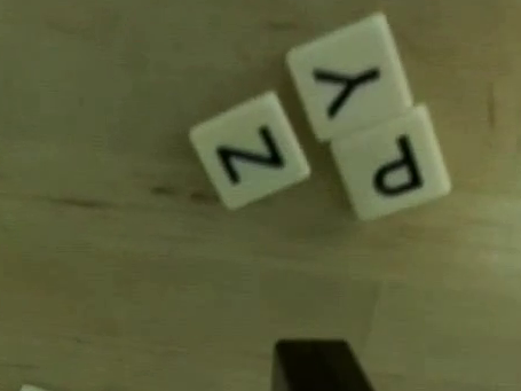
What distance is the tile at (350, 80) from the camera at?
6.1 inches
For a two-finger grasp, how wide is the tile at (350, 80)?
0.7 inches
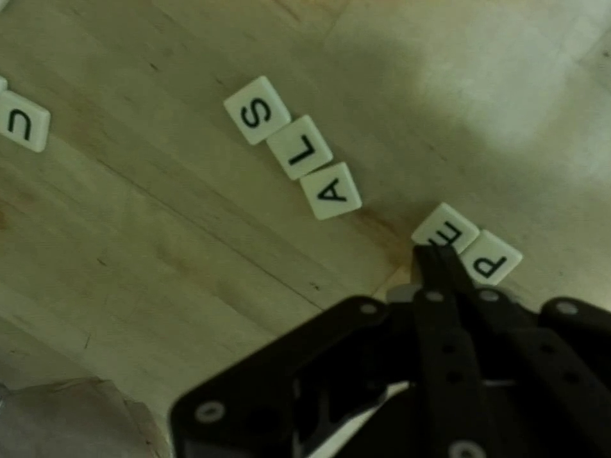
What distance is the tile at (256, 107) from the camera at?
6.6 inches
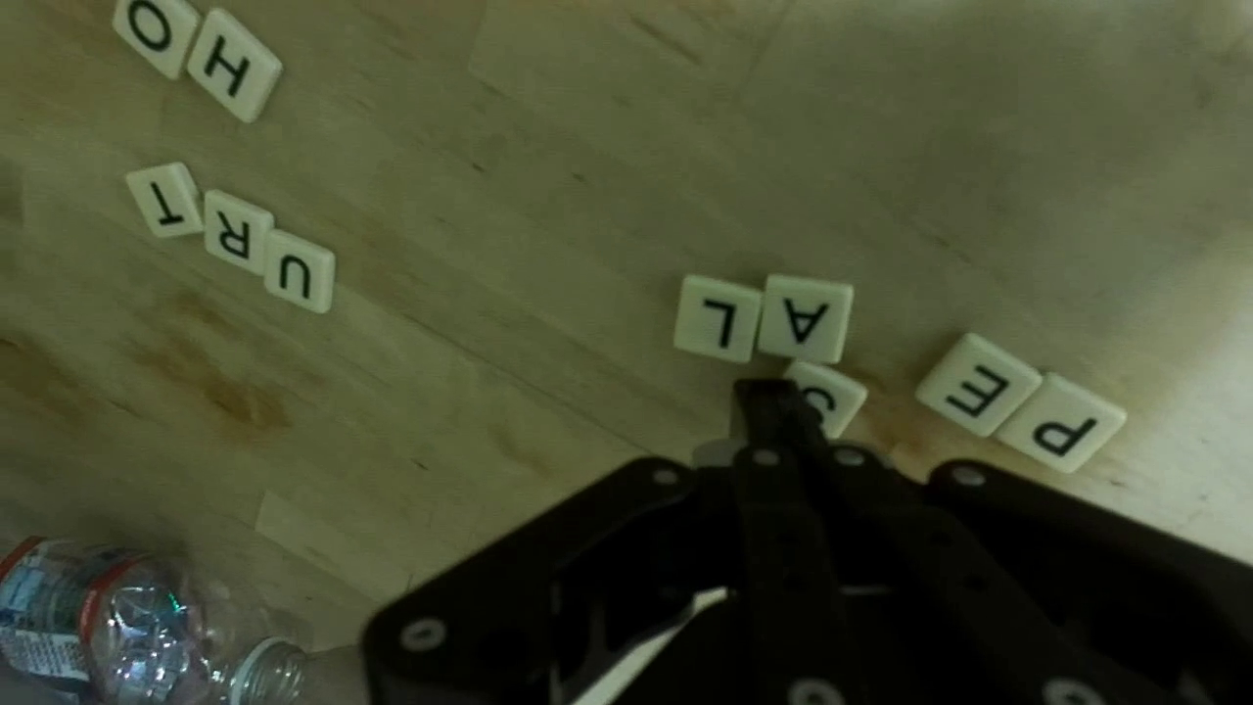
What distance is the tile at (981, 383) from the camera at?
6.2 inches
